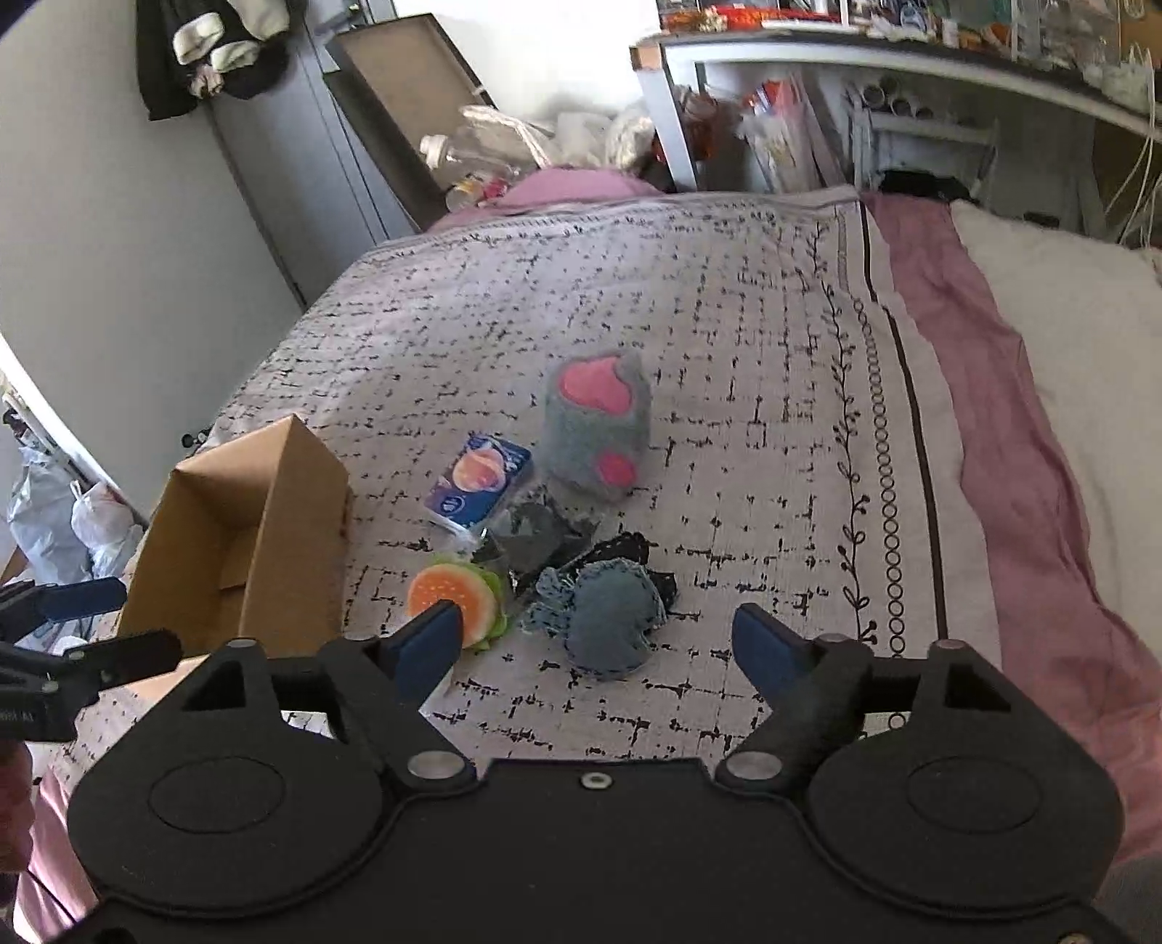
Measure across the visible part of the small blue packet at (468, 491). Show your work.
True size ≈ 7.5 cm
Edges: (443, 526), (507, 440)
Size in pixels = √((507 − 443)² + (526 − 440)²) = 107 px
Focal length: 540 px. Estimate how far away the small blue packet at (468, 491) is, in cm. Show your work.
Depth = focal length × true size ÷ size in pixels = 540 × 7.5 ÷ 107 = 37.9 cm
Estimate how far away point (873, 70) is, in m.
0.679
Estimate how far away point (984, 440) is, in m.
0.306
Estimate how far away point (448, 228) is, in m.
0.758
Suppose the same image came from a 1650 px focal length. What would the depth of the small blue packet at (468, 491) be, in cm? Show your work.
Depth = focal length × true size ÷ size in pixels = 1650 × 7.5 ÷ 107 = 115.7 cm
